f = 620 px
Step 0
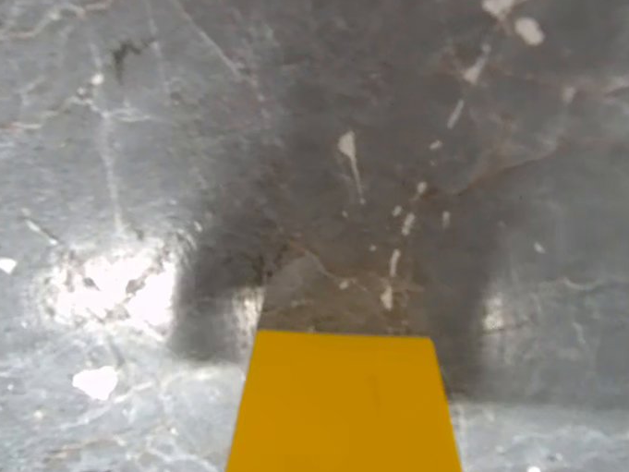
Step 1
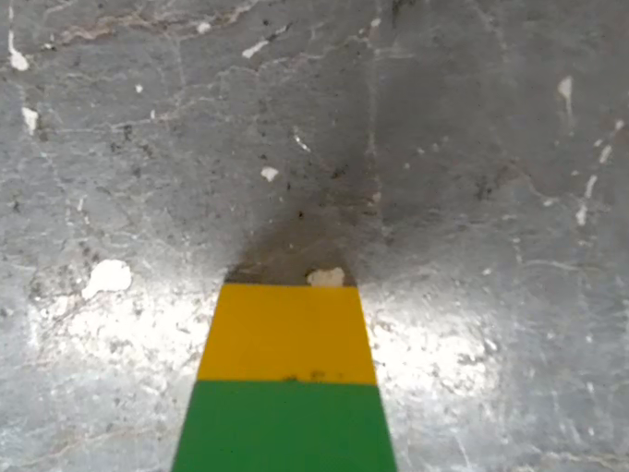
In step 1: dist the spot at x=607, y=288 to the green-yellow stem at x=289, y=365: 7.8 centimetres
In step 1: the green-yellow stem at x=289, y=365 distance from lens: 11.4 centimetres
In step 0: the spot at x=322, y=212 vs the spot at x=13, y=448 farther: the spot at x=13, y=448
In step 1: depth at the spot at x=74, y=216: 14.2 centimetres
